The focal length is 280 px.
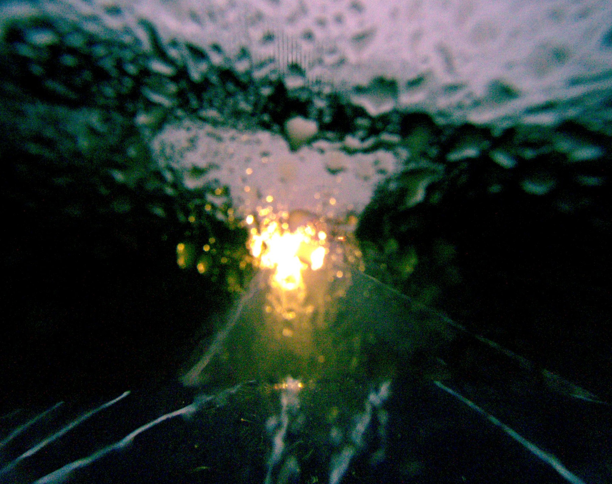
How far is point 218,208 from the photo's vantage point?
25176mm

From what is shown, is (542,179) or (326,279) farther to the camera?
(542,179)

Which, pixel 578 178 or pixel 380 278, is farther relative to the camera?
pixel 578 178

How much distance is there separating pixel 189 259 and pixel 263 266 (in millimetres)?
3971

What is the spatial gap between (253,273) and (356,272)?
187 inches

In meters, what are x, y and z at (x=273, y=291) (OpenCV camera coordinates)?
(-1.00, 1.48, 8.38)

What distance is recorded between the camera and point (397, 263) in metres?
14.3

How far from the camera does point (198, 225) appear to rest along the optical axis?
921 inches

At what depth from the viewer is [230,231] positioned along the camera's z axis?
33035 mm

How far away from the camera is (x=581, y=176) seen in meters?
17.4

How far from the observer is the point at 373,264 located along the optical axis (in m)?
13.9

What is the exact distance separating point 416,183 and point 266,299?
32.6m

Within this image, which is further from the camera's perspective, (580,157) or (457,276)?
(580,157)

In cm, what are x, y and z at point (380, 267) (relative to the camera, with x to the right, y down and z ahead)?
(328, 113, 1264)

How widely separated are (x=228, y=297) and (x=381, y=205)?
39.1 meters

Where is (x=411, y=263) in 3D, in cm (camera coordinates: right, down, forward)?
(502, 103, 1366)

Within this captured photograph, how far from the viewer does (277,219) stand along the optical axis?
9.73ft

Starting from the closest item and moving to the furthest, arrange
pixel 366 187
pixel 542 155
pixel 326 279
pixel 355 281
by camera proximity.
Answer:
pixel 355 281 < pixel 326 279 < pixel 542 155 < pixel 366 187

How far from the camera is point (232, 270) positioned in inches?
521

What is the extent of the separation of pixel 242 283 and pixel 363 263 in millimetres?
6824

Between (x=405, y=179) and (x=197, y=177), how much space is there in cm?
4354

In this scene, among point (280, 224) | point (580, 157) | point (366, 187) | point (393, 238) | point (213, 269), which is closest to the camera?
point (280, 224)

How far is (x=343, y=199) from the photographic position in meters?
2.80
